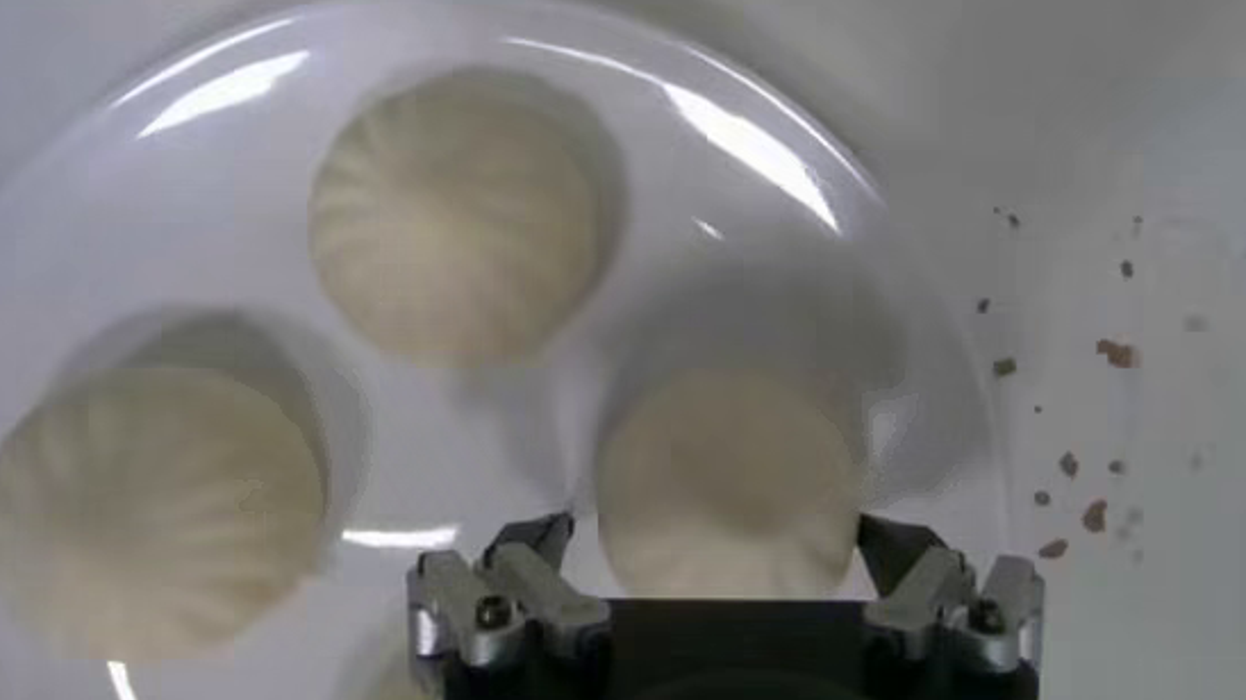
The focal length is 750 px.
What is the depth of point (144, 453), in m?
0.199
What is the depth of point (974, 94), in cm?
25.1
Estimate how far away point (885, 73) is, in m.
0.248
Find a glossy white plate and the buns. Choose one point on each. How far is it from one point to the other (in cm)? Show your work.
Glossy white plate: at (760, 139), depth ≈ 22.3 cm
Buns: at (467, 214), depth ≈ 20.8 cm
Gap across the image ≈ 8.7 cm
Depth gap = 22.3 − 20.8 = 1.5 cm
Total distance = √(gap across the image² + depth gap²) = √(8.7² + 1.5²) = 8.8 cm
